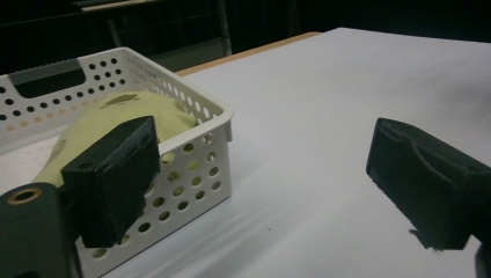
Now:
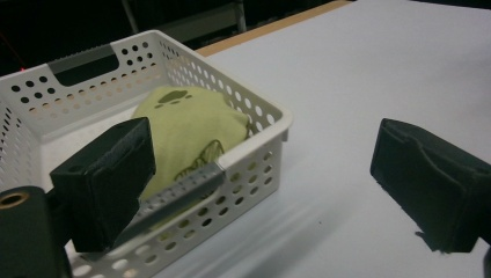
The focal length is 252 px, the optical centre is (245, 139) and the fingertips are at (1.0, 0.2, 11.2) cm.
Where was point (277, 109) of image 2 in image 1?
[220, 107]
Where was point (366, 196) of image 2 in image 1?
[321, 203]
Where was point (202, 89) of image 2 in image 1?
[153, 94]
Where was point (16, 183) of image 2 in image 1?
out of view
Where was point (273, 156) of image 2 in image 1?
[219, 158]
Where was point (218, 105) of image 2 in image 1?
[164, 106]
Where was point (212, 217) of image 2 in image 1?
[151, 221]
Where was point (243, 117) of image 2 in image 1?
[190, 118]
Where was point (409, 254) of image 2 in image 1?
[361, 259]
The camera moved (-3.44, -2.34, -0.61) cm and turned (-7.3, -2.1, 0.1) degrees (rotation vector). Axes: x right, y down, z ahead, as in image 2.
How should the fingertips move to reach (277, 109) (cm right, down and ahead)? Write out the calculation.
Same point in image 1: (220, 107)
Lens distortion: small
Without the rotation = (220, 107) rotated by (7.3, 2.1, -0.1) degrees = (229, 74)
Shift in x = 229 - 277 = -48 px
Pixels from centre = 229 - 245 = -16 px
Depth = (focal length * move right - pixels from centre * move ahead) / shift = (252 * (-3.44) - (-16) * (-0.61)) / (-48) = (-866.88 - 9.76) / (-48) = -876.64 / (-48) = 18.3 cm
Right of the camera = (x - centre x) * depth / focal length = (277 - 245) * 18.3 / 252 = 2.3 cm
Down from the camera = (y - centre y) * depth / focal length = (109 - 139) * 18.3 / 252 = -2.2 cm
Offset = (right, down, depth) - fingertips = (2.3, -2.2, 18.3) - (1.0, 0.2, 11.2) = (1.3, -2.4, 7.1) cm
Would the fingertips close on that exact spot? no
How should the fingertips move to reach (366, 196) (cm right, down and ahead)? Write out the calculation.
Same point in image 1: (321, 203)
Lens distortion: small
Without the rotation = (321, 203) rotated by (7.3, 2.1, -0.1) degrees = (329, 170)
Shift in x = 329 - 366 = -37 px
Pixels from centre = 329 - 245 = 84 px
Depth = (focal length * move right - pixels from centre * move ahead) / shift = (252 * (-3.44) - 84 * (-0.61)) / (-37) = (-866.88 - (-51.24)) / (-37) = -815.64 / (-37) = 22.0 cm
Right of the camera = (x - centre x) * depth / focal length = (366 - 245) * 22.0 / 252 = 10.6 cm
Down from the camera = (y - centre y) * depth / focal length = (196 - 139) * 22.0 / 252 = 5.0 cm
Offset = (right, down, depth) - fingertips = (10.6, 5.0, 22.0) - (1.0, 0.2, 11.2) = (9.6, 4.8, 10.8) cm
Would the fingertips close on that exact spot? no
